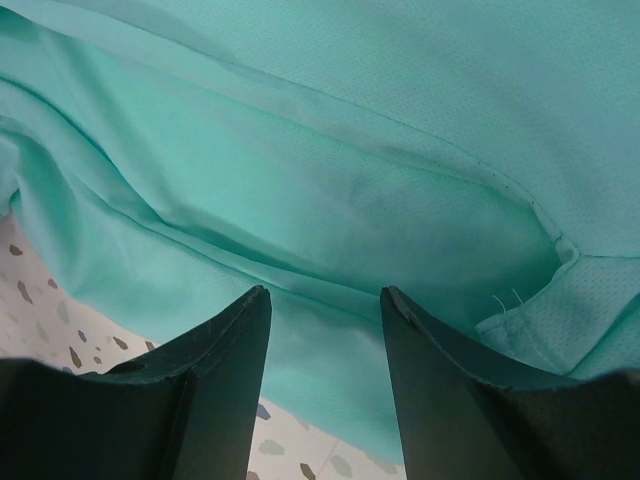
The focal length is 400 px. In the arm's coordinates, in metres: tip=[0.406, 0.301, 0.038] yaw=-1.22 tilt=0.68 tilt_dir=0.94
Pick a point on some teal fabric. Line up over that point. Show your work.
Teal fabric: pixel (325, 152)
Spot straight below the gripper: (342, 276)
Gap right in the image ≈ -0.006 m
Gap up in the image ≈ 0.051 m
Image right, in the arm's axes = (cos(yaw), sin(yaw)) = (cos(-1.22), sin(-1.22)) = (0.344, -0.939)
Image up, in the arm's axes = (-sin(yaw), cos(yaw)) = (0.939, 0.344)
Move = gap right × image right + gap up × image up = -0.006 × (0.344, -0.939) + 0.051 × (0.939, 0.344) = (0.046, 0.023) m
Goal = tip + move = (0.406, 0.301) + (0.046, 0.023) = (0.452, 0.324) m
Distance to move = √(0.046² + 0.023²) = 0.051 m
Lined up before moving (within 0.02 m)? 0.051 ≥ 0.02, so no
